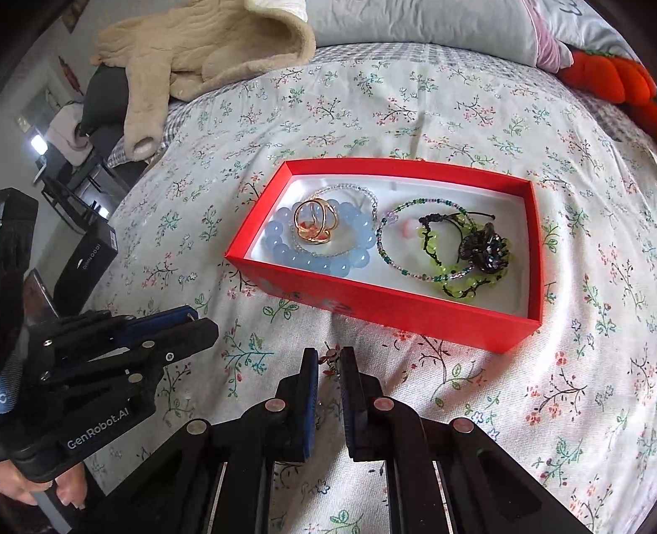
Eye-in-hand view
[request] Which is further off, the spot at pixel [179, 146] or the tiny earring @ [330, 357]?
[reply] The spot at pixel [179, 146].
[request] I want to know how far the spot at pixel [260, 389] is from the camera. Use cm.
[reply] 15.9 cm.
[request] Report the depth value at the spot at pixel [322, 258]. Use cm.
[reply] 15.2 cm.
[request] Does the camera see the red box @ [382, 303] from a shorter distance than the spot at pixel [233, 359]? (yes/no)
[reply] Yes.
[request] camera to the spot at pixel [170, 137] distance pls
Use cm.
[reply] 56.5 cm.
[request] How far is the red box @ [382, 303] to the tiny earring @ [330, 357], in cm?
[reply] 6.1 cm.
